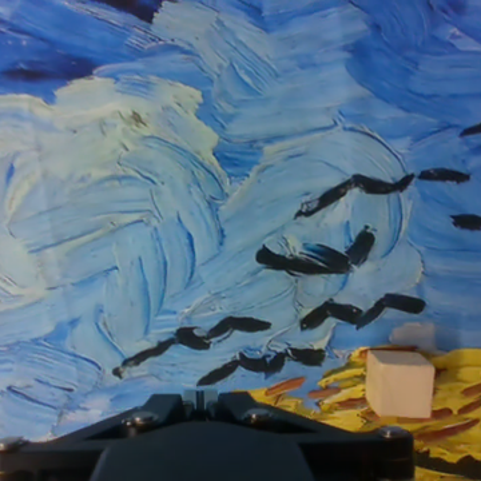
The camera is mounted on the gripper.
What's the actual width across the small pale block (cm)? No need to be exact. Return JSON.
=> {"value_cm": 4}
